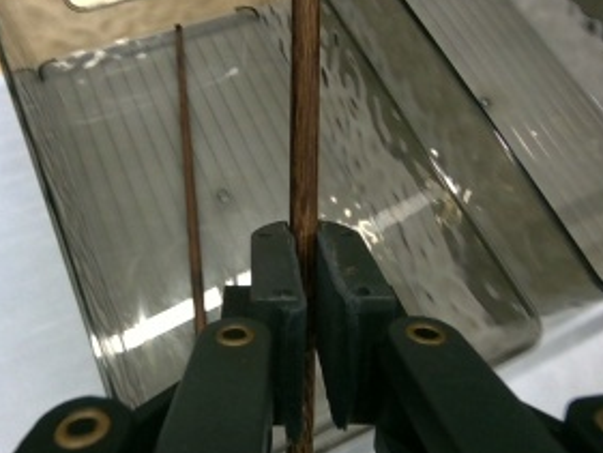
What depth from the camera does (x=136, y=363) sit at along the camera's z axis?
222 mm

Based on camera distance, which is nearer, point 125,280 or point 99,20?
point 125,280

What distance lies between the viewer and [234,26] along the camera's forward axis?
0.309 metres

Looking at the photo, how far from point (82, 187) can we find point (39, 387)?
106 millimetres

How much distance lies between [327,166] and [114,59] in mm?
151

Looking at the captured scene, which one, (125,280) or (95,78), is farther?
(95,78)

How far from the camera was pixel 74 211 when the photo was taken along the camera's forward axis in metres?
0.229

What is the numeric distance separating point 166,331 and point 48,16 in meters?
0.195

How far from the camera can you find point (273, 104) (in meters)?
0.290

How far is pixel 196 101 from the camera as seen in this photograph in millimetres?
283

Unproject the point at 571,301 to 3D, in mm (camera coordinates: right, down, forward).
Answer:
(115, 32, 208)

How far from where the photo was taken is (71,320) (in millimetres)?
227

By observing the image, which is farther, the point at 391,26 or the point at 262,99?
the point at 262,99

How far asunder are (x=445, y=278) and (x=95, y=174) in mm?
203

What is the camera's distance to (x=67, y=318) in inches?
8.93

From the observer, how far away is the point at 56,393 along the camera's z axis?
0.213 meters

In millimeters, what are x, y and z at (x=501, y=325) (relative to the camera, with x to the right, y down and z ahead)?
(107, 53, 260)

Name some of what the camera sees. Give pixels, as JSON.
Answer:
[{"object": "brown wooden chopstick", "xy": [303, 99]}]
